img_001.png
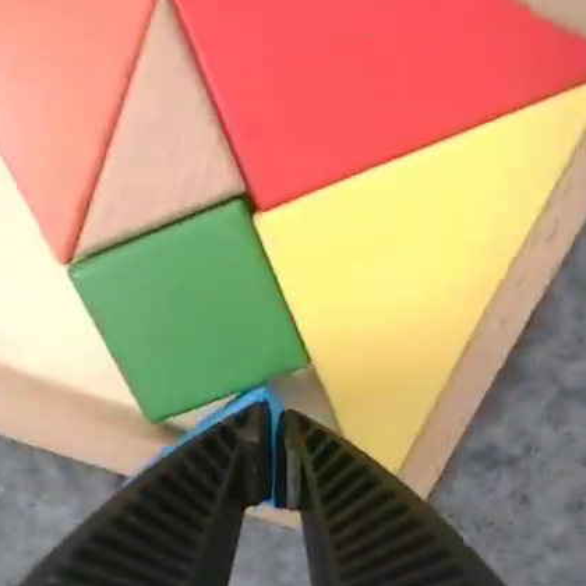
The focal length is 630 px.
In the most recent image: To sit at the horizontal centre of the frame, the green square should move right.
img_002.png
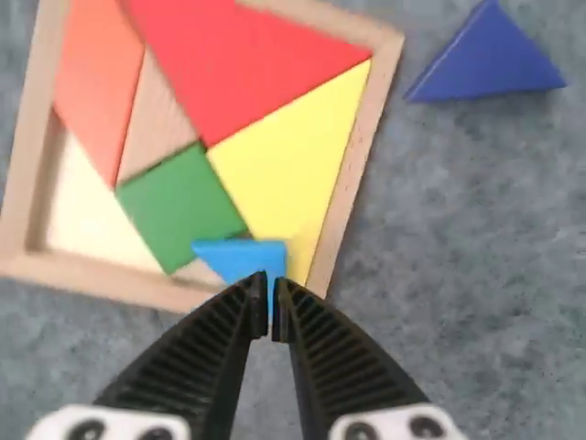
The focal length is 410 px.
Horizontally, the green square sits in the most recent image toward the left.
